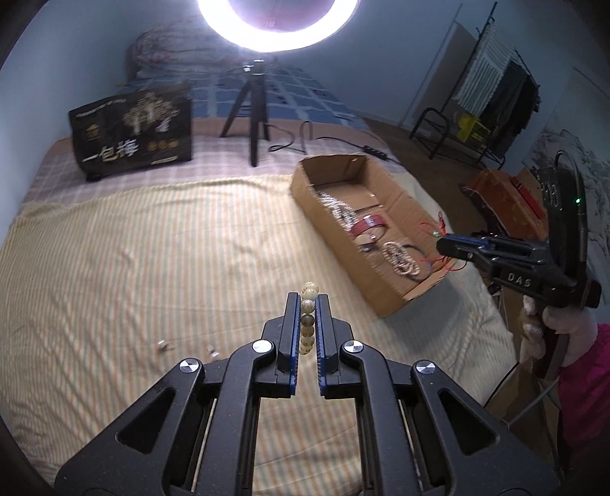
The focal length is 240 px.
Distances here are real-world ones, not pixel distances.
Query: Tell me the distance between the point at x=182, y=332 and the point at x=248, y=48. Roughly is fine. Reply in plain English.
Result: Straight-line distance, the point at x=182, y=332 to the point at x=248, y=48: 43 cm.
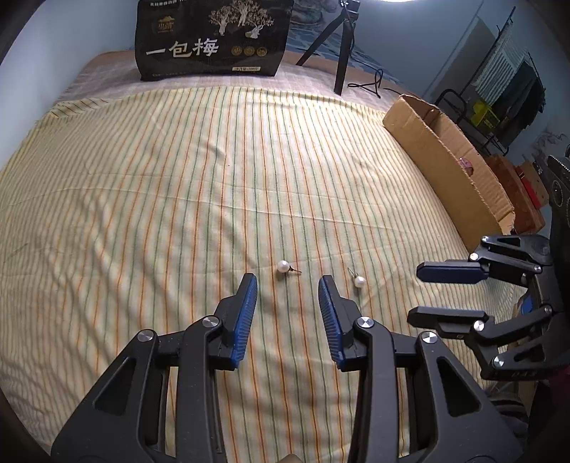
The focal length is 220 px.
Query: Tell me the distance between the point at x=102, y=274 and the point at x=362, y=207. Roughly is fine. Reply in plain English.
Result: Straight-line distance, the point at x=102, y=274 to the point at x=362, y=207: 23 cm.
